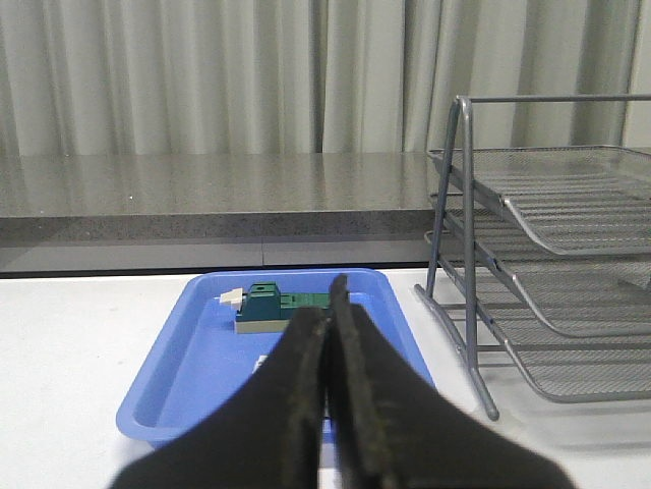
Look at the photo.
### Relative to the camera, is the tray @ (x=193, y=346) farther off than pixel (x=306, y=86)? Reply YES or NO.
NO.

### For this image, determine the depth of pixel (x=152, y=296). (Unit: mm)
684

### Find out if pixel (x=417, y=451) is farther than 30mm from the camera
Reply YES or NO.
YES.

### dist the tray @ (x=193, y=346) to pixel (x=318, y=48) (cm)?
87.3

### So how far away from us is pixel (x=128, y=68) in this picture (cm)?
117.5

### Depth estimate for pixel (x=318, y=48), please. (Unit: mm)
1210

